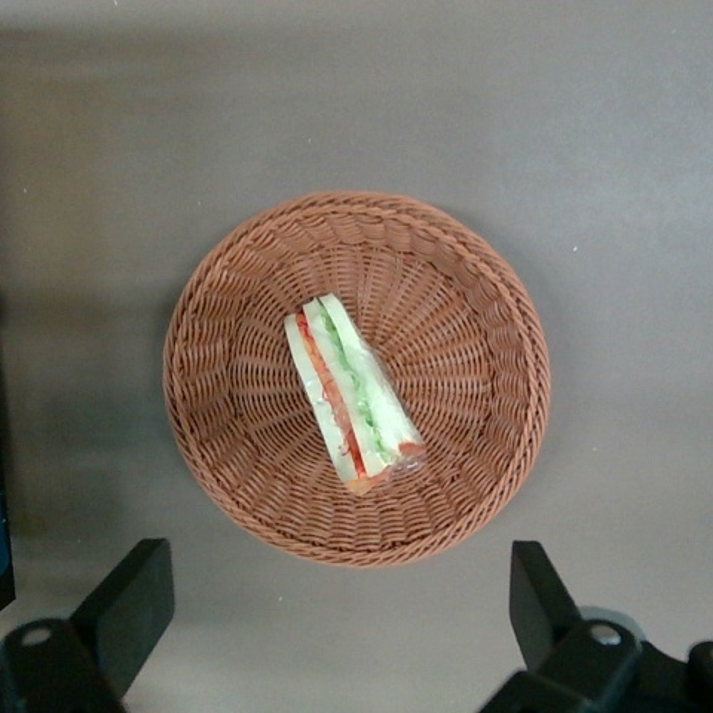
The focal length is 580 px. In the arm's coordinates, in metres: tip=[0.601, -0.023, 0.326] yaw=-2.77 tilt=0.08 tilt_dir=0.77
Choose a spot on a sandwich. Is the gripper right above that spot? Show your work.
Sandwich: pixel (373, 441)
Going straight down, the gripper lands at: (401, 351)
Error right in the image: about -0.014 m
Error up in the image: about -0.043 m
Image right, in the arm's axes = (cos(yaw), sin(yaw)) = (cos(-2.77), sin(-2.77)) = (-0.932, -0.363)
Image up, in the arm's axes = (-sin(yaw), cos(yaw)) = (0.363, -0.932)
Move = error right * image right + error up * image up = -0.014 * (-0.932, -0.363) + (-0.043) * (0.363, -0.932) = (-0.003, 0.045) m
Goal = tip + move = (0.601, -0.023) + (-0.003, 0.045) = (0.598, 0.022) m
Distance to move = sqrt((-0.003)^2 + 0.045^2) = 0.045 m
Lined up (within 0.02 m)? 0.045 >= 0.02, so no
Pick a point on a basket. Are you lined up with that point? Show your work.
Basket: pixel (446, 312)
Going straight down, the gripper lands at: (401, 351)
Error right in the image: about 0.036 m
Error up in the image: about 0.032 m
Image right, in the arm's axes = (cos(yaw), sin(yaw)) = (cos(-2.77), sin(-2.77)) = (-0.932, -0.363)
Image up, in the arm's axes = (-sin(yaw), cos(yaw)) = (0.363, -0.932)
Move = error right * image right + error up * image up = 0.036 * (-0.932, -0.363) + 0.032 * (0.363, -0.932) = (-0.022, -0.043) m
Goal = tip + move = (0.601, -0.023) + (-0.022, -0.043) = (0.579, -0.066) m
Distance to move = sqrt((-0.022)^2 + (-0.043)^2) = 0.048 m
Lined up (within 0.02 m)? 0.048 >= 0.02, so no
